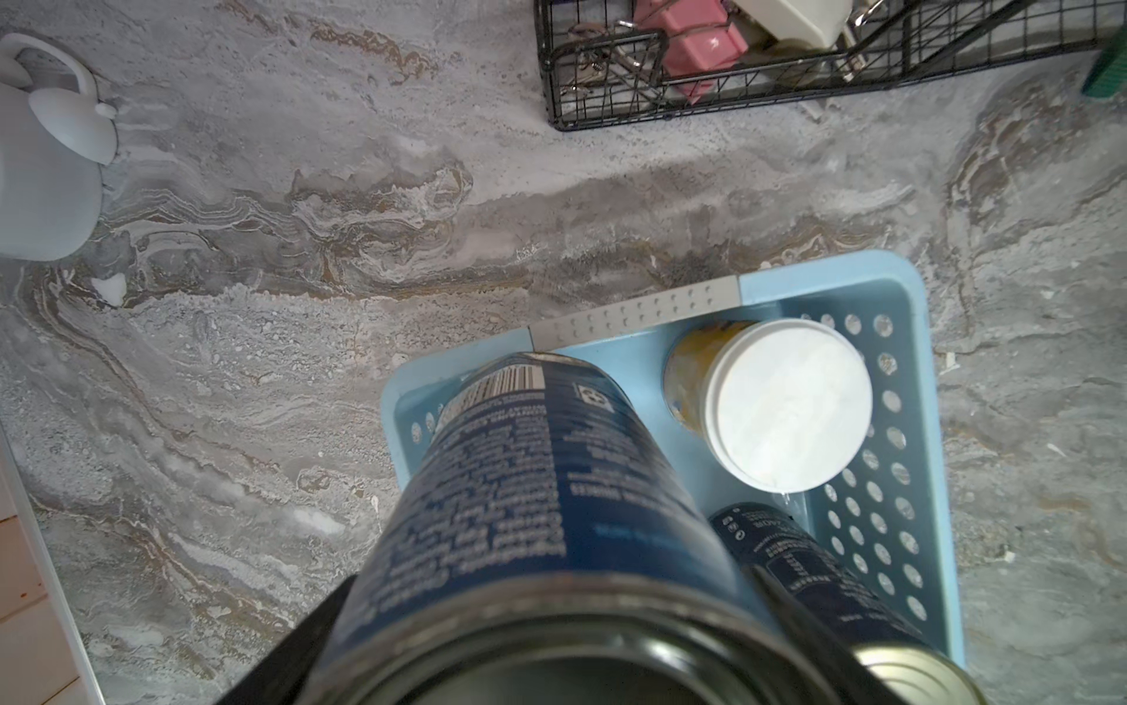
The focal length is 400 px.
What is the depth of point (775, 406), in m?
0.152
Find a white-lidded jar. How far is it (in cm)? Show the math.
Pixel: (787, 403)
Edge pixels: (763, 322), (774, 493)
Size in the image = √((774 - 763)² + (493 - 322)²) = 171 px
Real size ≈ 6.3 cm
Distance from the camera = focal length · real size / size in the image = 400 · 6.3 / 171 = 14.7 cm
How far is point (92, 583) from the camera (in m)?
0.263
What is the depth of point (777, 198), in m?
0.215
